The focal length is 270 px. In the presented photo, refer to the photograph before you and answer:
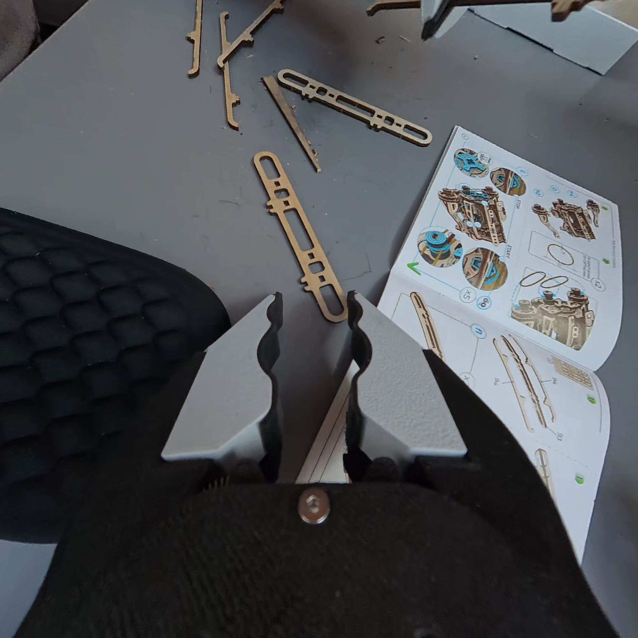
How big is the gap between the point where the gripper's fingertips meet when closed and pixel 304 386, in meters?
0.051

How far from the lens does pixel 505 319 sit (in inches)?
6.61

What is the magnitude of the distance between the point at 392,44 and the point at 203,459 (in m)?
0.350

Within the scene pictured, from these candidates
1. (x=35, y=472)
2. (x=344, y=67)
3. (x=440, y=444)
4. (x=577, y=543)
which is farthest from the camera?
(x=344, y=67)

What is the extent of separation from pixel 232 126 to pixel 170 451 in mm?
210

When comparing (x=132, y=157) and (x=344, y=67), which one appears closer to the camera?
(x=132, y=157)

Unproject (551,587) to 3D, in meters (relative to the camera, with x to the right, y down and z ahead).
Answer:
(0.038, 0.044, 0.043)

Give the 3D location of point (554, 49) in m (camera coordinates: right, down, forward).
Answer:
(0.241, -0.277, 0.274)

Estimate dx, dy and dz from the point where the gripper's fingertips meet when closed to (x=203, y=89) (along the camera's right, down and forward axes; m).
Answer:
(-0.084, -0.157, 0.045)

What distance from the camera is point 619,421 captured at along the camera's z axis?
16.0 centimetres

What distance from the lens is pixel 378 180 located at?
0.194 meters

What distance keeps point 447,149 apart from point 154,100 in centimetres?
21.8

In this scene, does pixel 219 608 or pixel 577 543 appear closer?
pixel 219 608

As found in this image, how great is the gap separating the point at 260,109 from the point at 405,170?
117 mm

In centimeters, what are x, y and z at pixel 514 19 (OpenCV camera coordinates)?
(19.8, -30.3, 27.1)

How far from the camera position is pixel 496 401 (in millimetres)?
144

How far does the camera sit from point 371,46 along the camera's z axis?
0.240m

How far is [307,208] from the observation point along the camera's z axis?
0.178 m

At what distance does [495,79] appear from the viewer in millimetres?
250

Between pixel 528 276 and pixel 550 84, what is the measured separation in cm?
23.4

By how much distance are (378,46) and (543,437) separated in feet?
1.087

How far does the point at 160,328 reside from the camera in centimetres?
12.5

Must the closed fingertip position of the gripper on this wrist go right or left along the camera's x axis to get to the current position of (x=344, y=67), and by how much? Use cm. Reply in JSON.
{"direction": "right", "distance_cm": 2.3}

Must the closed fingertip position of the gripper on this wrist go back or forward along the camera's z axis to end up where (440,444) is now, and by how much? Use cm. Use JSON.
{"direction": "back", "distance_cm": 8.9}

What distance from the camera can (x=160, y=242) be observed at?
0.157 m

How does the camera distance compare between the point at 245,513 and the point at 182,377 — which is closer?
the point at 245,513

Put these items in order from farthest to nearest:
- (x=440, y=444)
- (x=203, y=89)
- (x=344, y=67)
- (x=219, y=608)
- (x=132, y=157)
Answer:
(x=344, y=67), (x=203, y=89), (x=132, y=157), (x=440, y=444), (x=219, y=608)
